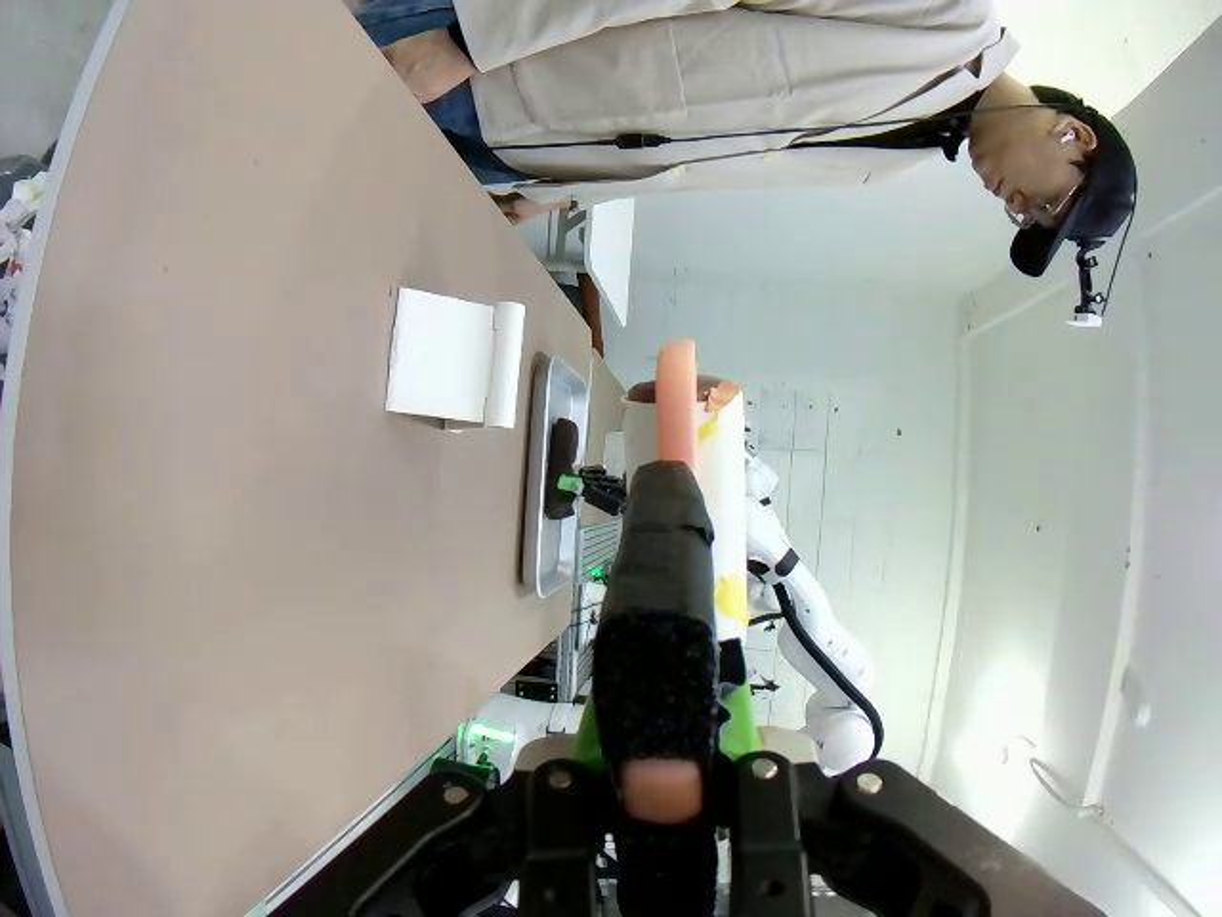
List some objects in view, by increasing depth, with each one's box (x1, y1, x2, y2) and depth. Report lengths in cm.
white paper towel roll: [483, 302, 525, 428], 57.2 cm
black baseball cap: [1010, 86, 1138, 277], 66.6 cm
silver metal tray: [523, 355, 588, 598], 112.6 cm
white chair: [544, 199, 636, 325], 142.5 cm

